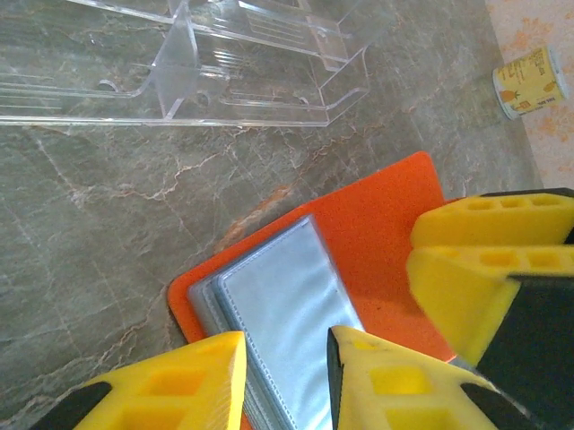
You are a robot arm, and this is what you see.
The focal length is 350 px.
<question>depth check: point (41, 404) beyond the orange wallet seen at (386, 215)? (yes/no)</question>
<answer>no</answer>
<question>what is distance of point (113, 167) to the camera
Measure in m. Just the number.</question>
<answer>0.116</answer>
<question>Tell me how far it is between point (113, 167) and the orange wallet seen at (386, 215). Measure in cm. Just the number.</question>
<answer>11.6</answer>
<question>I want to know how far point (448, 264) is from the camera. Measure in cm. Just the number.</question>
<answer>11.7</answer>
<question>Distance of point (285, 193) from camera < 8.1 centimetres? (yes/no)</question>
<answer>no</answer>
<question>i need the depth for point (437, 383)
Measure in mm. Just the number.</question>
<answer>63</answer>
